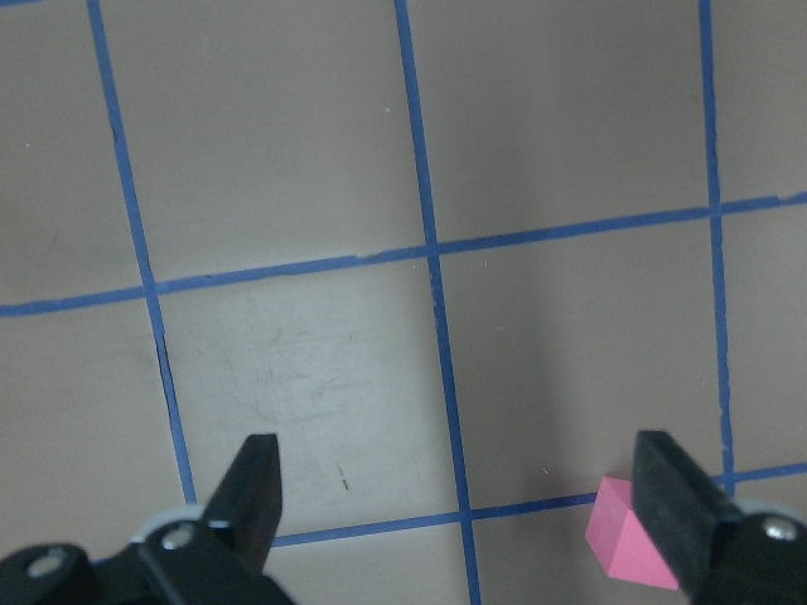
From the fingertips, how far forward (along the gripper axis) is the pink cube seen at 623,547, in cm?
26.8 centimetres forward.
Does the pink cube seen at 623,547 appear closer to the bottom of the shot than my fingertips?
Yes.
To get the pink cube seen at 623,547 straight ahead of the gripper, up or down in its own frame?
Down.
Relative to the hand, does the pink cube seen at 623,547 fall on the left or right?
Right!
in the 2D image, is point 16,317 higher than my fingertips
Yes.
